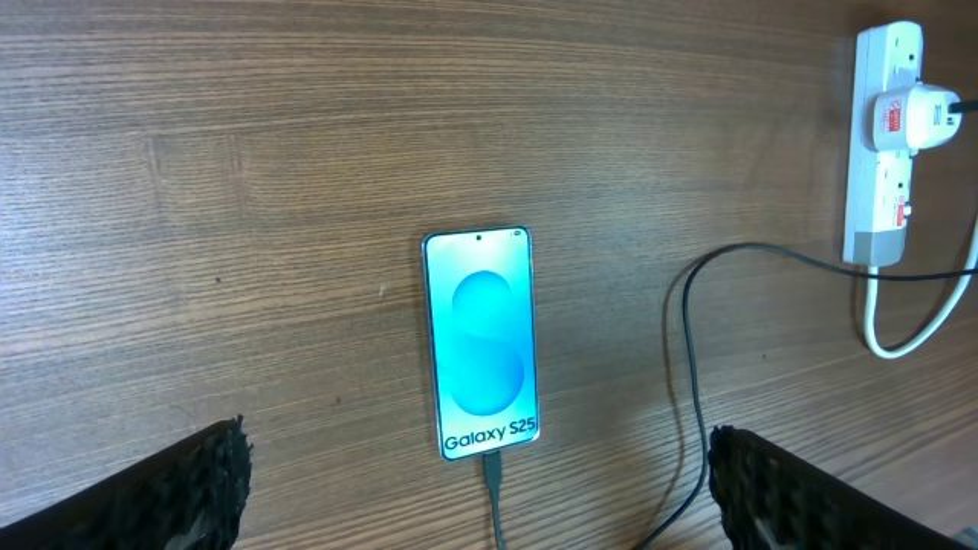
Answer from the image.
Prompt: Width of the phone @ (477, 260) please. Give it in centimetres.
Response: Looks like 7 centimetres.

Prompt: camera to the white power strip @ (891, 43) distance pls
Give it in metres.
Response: I'd say 0.41 metres.

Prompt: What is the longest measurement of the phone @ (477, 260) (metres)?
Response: Around 0.14 metres, longest side.

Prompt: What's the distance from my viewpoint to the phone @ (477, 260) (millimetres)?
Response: About 305 millimetres from the camera.

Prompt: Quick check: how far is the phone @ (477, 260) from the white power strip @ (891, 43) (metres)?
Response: It's about 0.41 metres.

